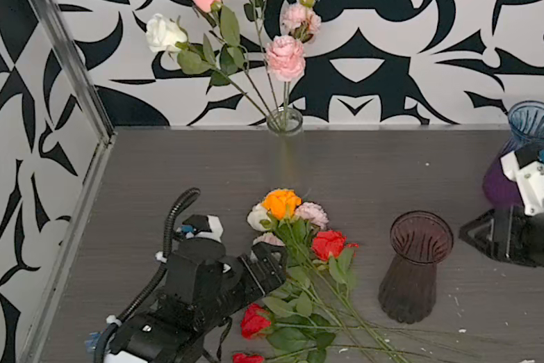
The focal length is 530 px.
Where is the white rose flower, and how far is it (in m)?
(164, 33), 0.766 m
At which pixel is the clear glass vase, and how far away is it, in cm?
(283, 120), 99.9 cm
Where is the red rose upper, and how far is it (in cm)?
(328, 245), 97.8 cm
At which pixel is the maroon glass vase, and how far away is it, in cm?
(419, 240), 84.4 cm
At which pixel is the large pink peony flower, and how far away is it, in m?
(285, 55), 0.881 m
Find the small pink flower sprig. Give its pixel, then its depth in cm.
(301, 19), 93.3 cm
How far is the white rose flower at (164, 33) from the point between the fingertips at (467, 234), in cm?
51.7
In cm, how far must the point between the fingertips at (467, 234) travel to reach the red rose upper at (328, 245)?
33.5
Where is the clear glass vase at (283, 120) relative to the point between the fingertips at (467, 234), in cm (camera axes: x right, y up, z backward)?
-27.4, 18.7, -29.3
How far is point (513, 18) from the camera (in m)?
1.080
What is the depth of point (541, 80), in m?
1.188
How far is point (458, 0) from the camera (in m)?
1.043
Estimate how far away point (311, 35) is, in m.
0.955
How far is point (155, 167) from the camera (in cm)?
122.4
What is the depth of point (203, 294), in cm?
62.3
